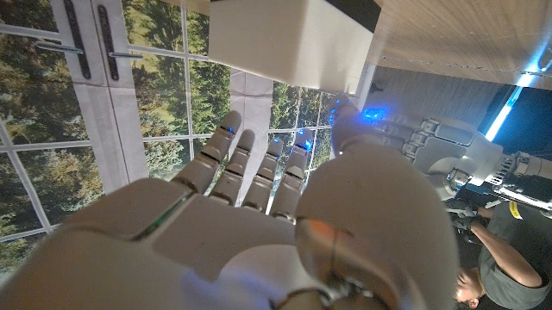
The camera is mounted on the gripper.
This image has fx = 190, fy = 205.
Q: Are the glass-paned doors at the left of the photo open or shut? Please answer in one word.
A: Shut
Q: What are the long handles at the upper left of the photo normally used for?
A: Opening and closing doors
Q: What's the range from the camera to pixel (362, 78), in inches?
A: 32.9
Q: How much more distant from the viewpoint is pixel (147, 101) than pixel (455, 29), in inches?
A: 10.1
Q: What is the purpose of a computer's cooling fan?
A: A cooling fan moves air through the computer to prevent its components from overheating.
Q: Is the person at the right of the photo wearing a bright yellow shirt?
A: No, the person is wearing a dark shirt.
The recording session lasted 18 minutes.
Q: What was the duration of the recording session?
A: 18 minutes
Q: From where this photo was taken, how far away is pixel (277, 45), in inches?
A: 6.2
